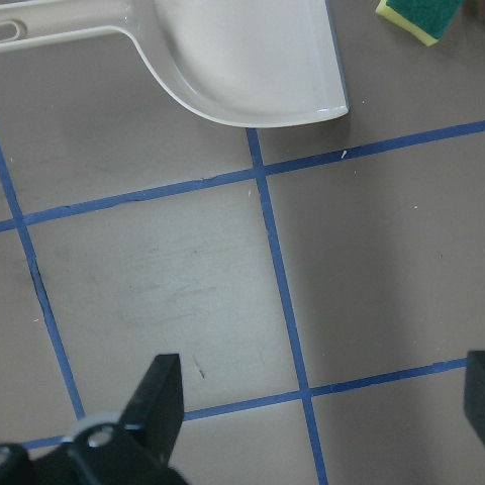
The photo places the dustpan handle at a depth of 351 mm.
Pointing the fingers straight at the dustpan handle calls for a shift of 201 mm left and 158 mm up.
